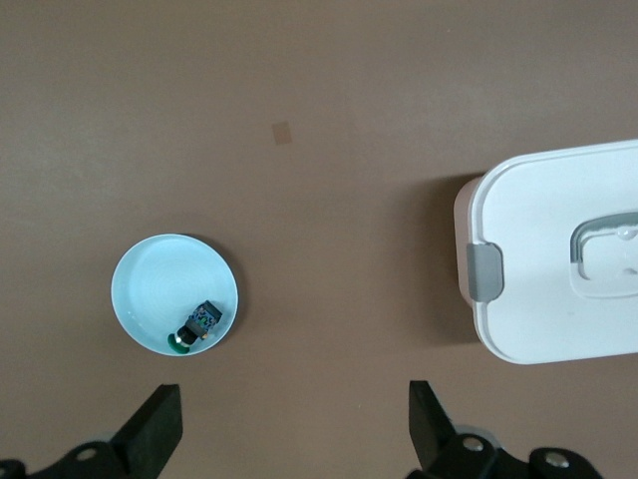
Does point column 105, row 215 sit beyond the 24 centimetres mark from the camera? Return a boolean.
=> True
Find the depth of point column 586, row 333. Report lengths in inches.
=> 17.0 inches.
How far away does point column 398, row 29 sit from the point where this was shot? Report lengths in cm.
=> 52.0 centimetres.
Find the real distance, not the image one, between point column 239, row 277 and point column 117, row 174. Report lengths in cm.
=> 23.0 centimetres.
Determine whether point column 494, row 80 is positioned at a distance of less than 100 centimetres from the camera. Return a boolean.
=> True
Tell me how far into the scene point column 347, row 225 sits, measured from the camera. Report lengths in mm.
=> 564 millimetres.
